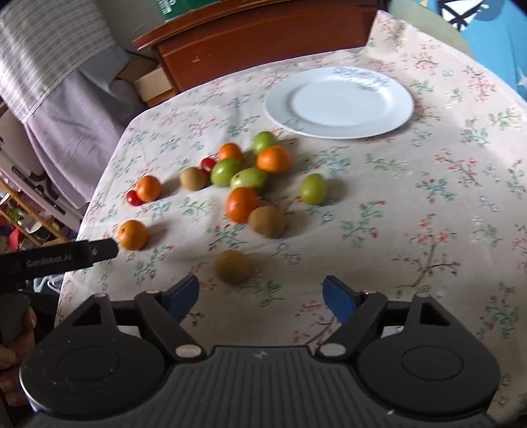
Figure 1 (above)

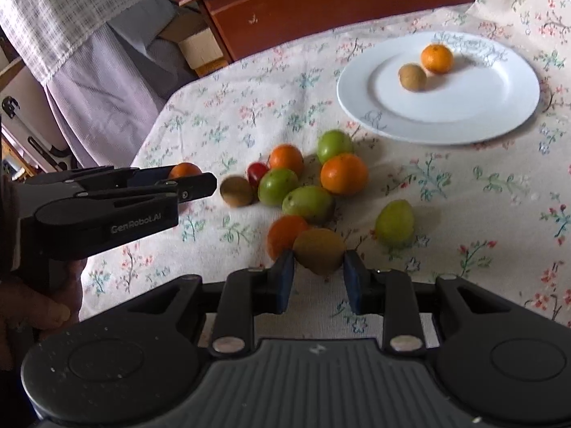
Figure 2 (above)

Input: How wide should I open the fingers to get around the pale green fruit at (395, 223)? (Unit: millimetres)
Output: 24
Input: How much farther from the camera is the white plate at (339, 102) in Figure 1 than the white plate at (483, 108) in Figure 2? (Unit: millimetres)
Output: 63
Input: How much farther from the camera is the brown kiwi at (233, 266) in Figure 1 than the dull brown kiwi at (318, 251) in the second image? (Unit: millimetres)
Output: 41
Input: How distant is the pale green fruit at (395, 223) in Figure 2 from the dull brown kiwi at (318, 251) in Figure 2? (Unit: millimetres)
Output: 56
